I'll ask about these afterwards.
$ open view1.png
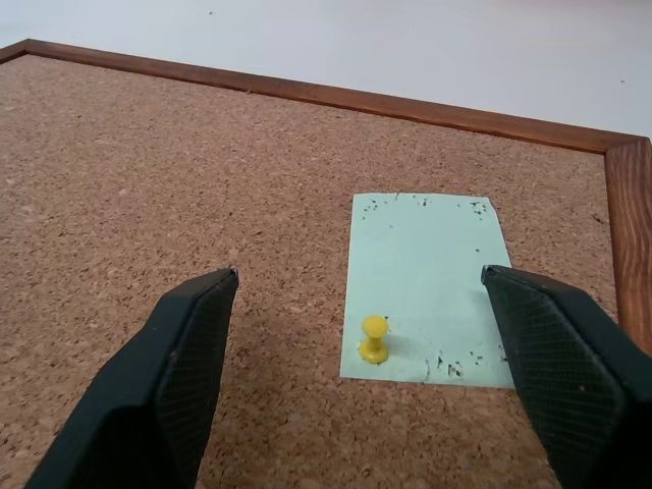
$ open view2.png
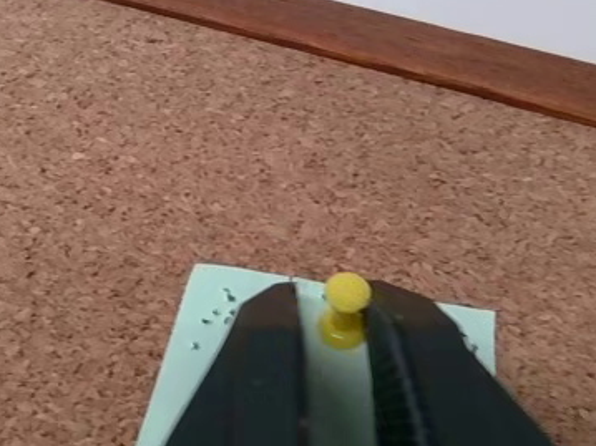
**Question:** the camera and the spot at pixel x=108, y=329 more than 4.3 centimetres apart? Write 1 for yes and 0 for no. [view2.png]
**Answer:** 1

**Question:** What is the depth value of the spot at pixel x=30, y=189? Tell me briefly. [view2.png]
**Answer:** Its depth is about 12.1 centimetres.

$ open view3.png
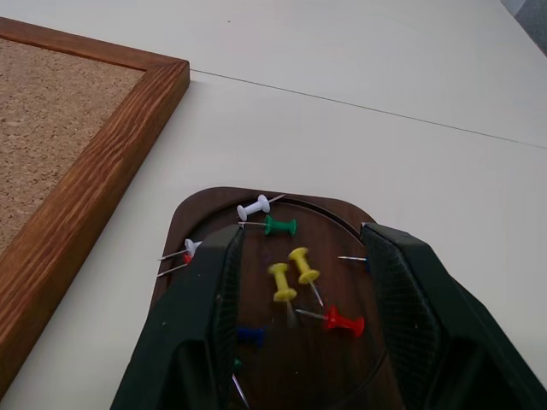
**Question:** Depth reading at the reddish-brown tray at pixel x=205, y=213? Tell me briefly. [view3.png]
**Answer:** About 14.3 centimetres.

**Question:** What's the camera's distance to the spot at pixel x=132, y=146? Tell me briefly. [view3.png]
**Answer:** About 15.5 centimetres.

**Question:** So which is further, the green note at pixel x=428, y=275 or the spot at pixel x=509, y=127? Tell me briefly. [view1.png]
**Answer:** The spot at pixel x=509, y=127 is further away.

